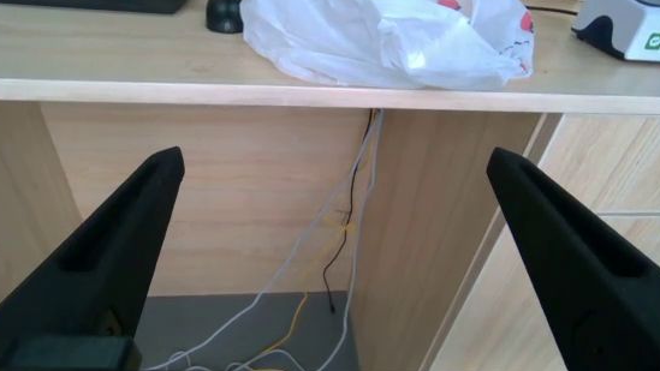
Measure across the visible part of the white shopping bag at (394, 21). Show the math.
Real span ≈ 29.2 cm
Edges: (244, 21), (530, 21)
Apparent span = 530 − 244 = 286 px
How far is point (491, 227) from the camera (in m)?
0.471
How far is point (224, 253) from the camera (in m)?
1.054
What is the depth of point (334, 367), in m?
1.037
